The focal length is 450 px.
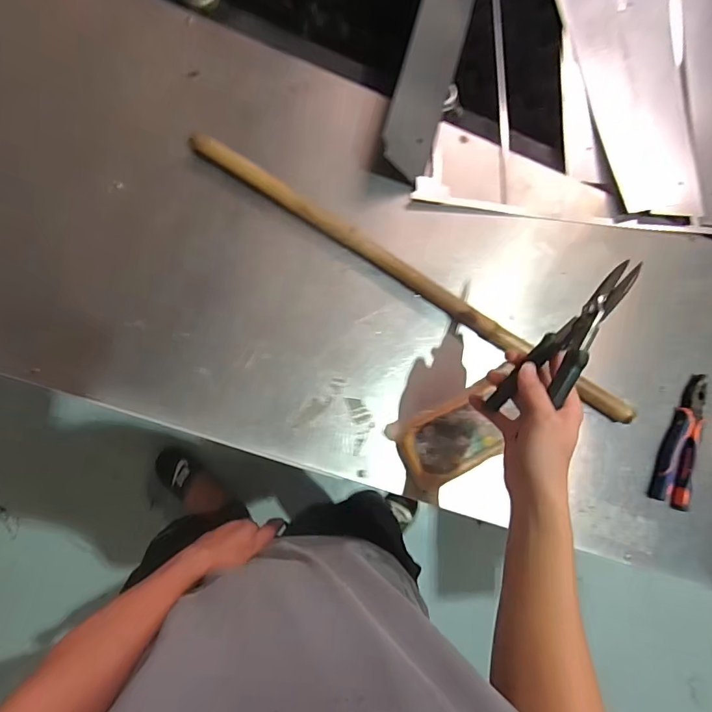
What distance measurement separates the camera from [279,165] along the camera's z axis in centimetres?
58.4

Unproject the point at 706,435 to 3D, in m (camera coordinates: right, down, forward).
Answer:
(0.505, 0.115, 0.651)

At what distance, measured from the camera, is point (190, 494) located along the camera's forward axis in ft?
4.16

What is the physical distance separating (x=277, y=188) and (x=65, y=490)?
1.14m

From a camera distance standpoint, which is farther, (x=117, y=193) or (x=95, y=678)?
(x=117, y=193)

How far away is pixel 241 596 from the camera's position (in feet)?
1.28

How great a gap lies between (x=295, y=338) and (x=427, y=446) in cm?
21.3

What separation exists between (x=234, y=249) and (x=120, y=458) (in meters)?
1.00

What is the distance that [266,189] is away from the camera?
566 millimetres

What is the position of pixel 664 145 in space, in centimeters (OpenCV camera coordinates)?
(45.2, -30.8, 66.2)

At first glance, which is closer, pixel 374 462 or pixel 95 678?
pixel 95 678

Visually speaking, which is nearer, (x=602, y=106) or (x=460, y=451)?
(x=460, y=451)

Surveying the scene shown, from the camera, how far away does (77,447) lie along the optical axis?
1.26m

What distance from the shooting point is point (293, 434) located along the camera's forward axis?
56.4 cm

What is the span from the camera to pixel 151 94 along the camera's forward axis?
0.55 meters

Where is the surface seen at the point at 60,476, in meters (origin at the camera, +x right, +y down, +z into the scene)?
(-0.815, 0.332, 1.248)

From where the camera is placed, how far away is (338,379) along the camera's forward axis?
22.72 inches

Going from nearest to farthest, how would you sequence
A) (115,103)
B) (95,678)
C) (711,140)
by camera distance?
1. (95,678)
2. (115,103)
3. (711,140)

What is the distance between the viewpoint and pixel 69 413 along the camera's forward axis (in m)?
1.25

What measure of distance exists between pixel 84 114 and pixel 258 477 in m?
1.03

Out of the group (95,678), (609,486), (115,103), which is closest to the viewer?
(95,678)

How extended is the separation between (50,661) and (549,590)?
44.5 cm

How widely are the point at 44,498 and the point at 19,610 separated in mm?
279
